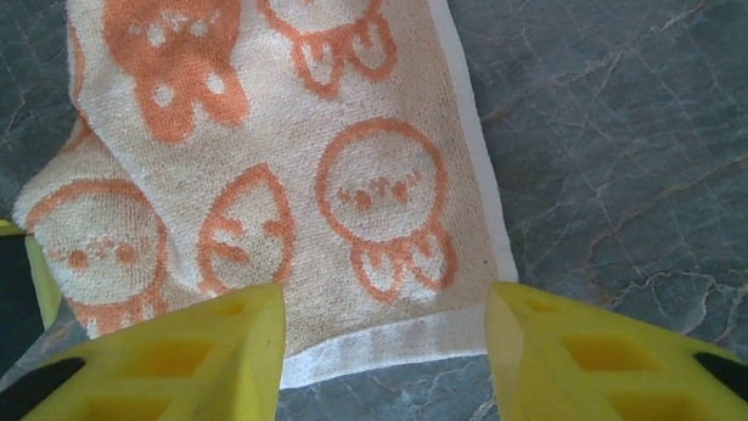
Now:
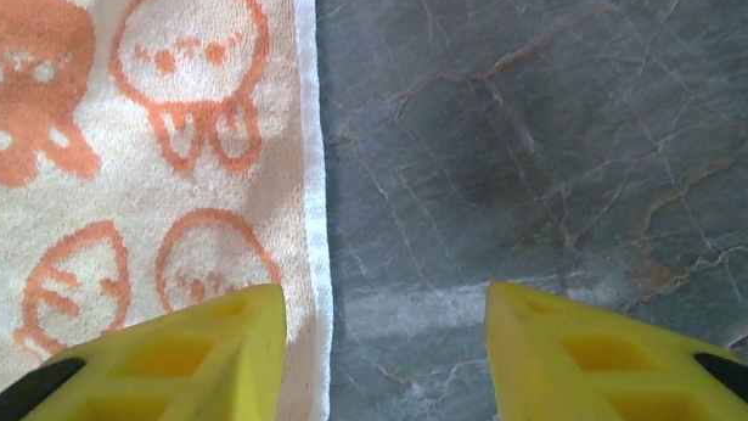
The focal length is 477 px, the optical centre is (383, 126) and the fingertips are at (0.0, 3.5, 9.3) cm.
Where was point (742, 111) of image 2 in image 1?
[659, 165]
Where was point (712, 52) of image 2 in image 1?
[634, 119]
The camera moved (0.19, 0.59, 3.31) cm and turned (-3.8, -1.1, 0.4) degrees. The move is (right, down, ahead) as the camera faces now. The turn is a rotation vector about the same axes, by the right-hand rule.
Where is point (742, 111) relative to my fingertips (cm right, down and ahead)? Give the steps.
In image 1: (659, 165)
Lens distortion: small
With the camera's turn undone = (659, 165) rotated by (3.8, 1.1, -0.4) degrees = (671, 132)
Parallax in x = 671 - 742 = -71 px
Pixels from centre = 671 - 383 = 288 px
Depth = (focal length * move right - pixels from centre * move ahead) / parallax = (477 * 0.19 - 288 * 3.31) / (-71) = (90.63 - 953.28) / (-71) = -862.65 / (-71) = 12.2 cm
Right of the camera = (x - centre x) * depth / focal length = (742 - 383) * 12.2 / 477 = 9.2 cm
Down from the camera = (y - centre y) * depth / focal length = (111 - 126) * 12.2 / 477 = -0.4 cm
Offset = (right, down, depth) - fingertips = (9.2, -0.4, 12.2) - (0.0, 3.5, 9.3) = (9.2, -3.9, 2.9) cm
Would the fingertips close on that exact spot? no
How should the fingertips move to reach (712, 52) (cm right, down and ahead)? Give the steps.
In image 1: (634, 119)
Lens distortion: small
With the camera's turn undone = (634, 119) rotated by (3.8, 1.1, -0.4) degrees = (647, 85)
Parallax in x = 647 - 712 = -65 px
Pixels from centre = 647 - 383 = 264 px
Depth = (focal length * move right - pixels from centre * move ahead) / parallax = (477 * 0.19 - 264 * 3.31) / (-65) = (90.63 - 873.84) / (-65) = -783.21 / (-65) = 12.0 cm
Right of the camera = (x - centre x) * depth / focal length = (712 - 383) * 12.0 / 477 = 8.3 cm
Down from the camera = (y - centre y) * depth / focal length = (52 - 126) * 12.0 / 477 = -1.9 cm
Offset = (right, down, depth) - fingertips = (8.3, -1.9, 12.0) - (0.0, 3.5, 9.3) = (8.3, -5.4, 2.7) cm
Would the fingertips close on that exact spot? no
